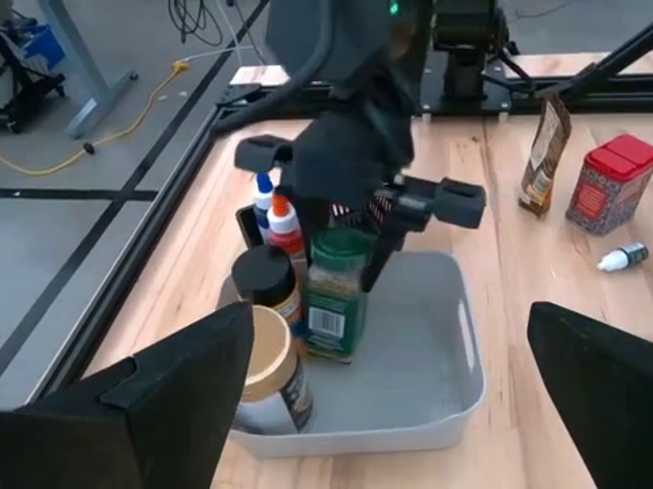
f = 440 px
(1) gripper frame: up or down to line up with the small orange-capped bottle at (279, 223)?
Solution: down
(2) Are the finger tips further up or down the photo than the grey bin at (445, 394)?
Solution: up
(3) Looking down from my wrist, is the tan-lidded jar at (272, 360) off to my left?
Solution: yes
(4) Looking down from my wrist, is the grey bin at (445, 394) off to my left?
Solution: no
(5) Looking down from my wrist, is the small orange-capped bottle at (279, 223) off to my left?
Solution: yes
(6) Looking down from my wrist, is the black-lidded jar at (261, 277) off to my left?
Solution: yes
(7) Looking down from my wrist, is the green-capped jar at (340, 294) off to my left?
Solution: yes
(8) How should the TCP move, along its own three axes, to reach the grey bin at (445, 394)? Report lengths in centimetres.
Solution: right by 6.3 cm, down by 18.0 cm and forward by 20.0 cm
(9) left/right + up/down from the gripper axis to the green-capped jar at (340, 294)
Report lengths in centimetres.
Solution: left by 2.1 cm and down by 9.1 cm
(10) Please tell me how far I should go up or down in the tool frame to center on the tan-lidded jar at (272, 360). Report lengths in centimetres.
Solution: down by 10.3 cm
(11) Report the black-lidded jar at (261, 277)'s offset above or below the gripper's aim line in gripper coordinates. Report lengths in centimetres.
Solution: down by 7.4 cm
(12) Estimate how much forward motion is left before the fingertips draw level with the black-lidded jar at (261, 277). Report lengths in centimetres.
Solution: 19.6 cm
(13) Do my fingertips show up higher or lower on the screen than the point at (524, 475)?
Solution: higher
